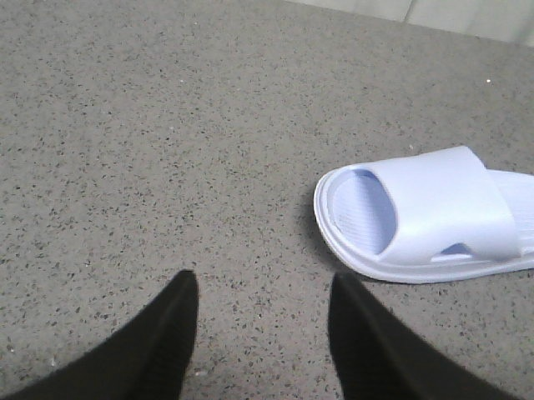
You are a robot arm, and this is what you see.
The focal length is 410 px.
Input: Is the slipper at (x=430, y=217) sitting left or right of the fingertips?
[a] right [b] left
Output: a
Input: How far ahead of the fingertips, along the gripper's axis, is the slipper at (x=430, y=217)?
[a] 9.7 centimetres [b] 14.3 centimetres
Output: b
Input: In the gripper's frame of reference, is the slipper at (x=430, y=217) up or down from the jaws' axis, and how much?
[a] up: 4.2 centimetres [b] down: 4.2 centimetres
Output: b
